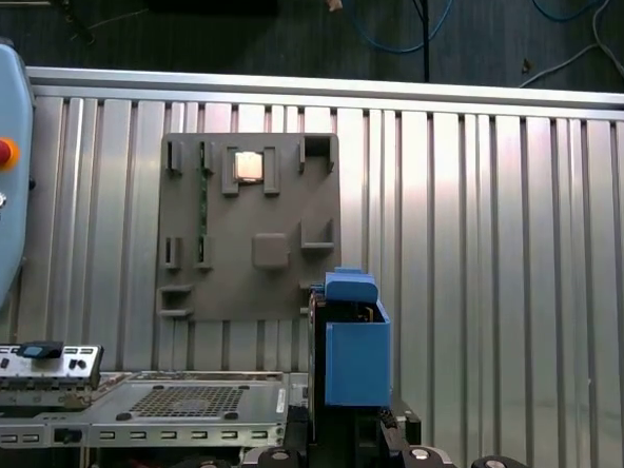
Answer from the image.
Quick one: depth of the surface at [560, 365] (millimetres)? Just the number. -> 486
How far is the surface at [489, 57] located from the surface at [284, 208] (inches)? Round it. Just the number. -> 50
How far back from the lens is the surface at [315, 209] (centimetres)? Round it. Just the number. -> 49
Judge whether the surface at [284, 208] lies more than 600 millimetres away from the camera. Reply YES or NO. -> NO
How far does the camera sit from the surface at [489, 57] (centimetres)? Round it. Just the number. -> 141
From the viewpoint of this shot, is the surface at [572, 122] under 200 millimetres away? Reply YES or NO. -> NO
